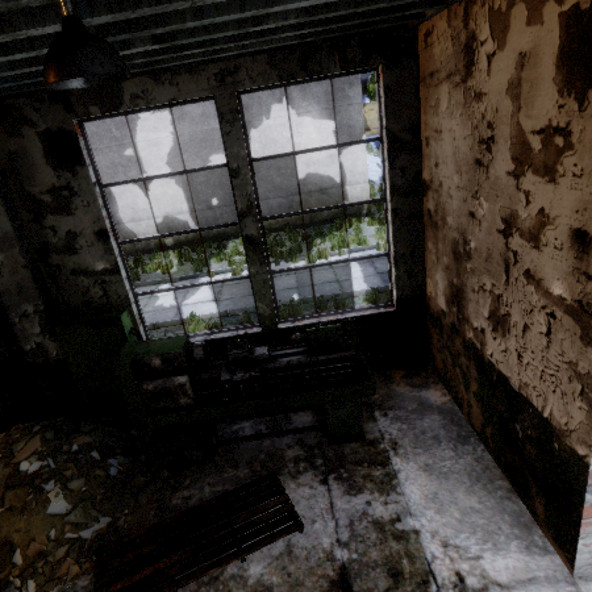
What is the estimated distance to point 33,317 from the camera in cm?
554

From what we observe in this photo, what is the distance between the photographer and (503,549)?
3846 mm

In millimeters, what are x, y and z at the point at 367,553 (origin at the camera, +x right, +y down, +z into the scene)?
(651, 2375, 3956)

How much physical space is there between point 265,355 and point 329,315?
5.50ft

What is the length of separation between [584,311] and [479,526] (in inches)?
94.0

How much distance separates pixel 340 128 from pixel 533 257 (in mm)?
12455

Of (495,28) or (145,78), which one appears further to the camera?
(145,78)

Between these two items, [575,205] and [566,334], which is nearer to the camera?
[575,205]

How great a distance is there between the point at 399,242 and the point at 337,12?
3048 millimetres

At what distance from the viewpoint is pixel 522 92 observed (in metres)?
3.13

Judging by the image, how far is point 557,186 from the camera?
9.63 ft

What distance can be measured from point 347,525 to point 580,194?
11.6ft

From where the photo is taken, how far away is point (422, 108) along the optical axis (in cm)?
506

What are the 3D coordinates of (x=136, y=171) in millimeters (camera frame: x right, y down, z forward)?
(-5669, -4389, 14550)

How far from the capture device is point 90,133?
14.0 meters

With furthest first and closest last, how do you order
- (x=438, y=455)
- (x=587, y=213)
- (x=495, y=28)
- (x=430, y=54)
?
(x=438, y=455) > (x=430, y=54) > (x=495, y=28) > (x=587, y=213)

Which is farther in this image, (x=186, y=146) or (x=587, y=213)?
(x=186, y=146)

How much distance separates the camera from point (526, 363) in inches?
146

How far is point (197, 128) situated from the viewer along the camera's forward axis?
46.5ft

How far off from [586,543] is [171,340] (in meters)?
4.32

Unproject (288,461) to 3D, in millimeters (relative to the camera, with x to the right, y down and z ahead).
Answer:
(-101, 1993, 5113)

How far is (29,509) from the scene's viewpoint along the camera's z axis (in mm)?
4505

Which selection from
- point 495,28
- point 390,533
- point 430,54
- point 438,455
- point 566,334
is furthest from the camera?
point 438,455
